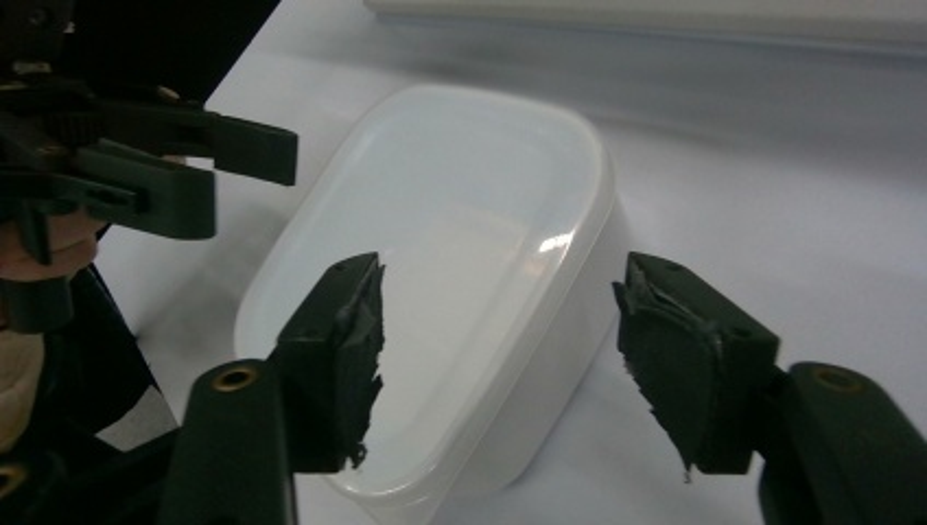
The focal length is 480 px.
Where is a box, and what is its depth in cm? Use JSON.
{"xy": [438, 263], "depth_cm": 13.9}
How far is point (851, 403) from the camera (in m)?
0.06
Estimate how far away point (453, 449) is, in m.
0.12
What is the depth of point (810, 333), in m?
0.14
